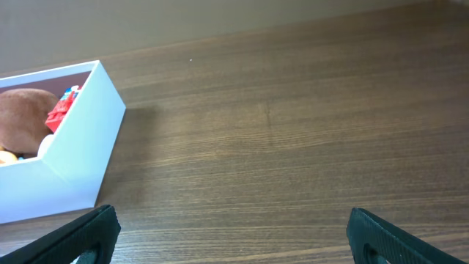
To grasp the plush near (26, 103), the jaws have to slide left.
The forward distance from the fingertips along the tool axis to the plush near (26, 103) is 22.2cm.
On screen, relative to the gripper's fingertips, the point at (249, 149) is higher.
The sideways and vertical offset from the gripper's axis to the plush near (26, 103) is 27.1cm left and 2.3cm down.
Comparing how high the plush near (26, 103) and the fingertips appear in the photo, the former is higher.
